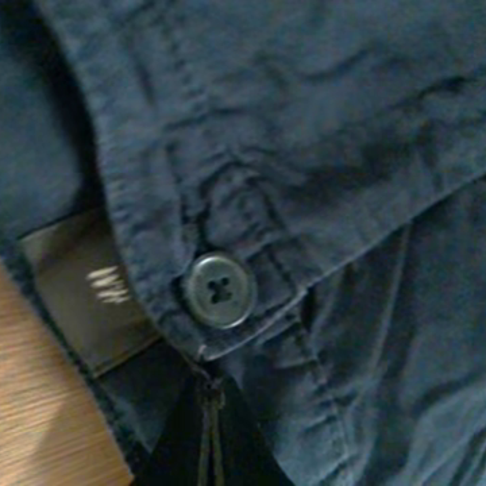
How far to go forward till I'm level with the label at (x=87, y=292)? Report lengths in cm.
~1.5 cm
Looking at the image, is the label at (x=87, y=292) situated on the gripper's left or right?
Left
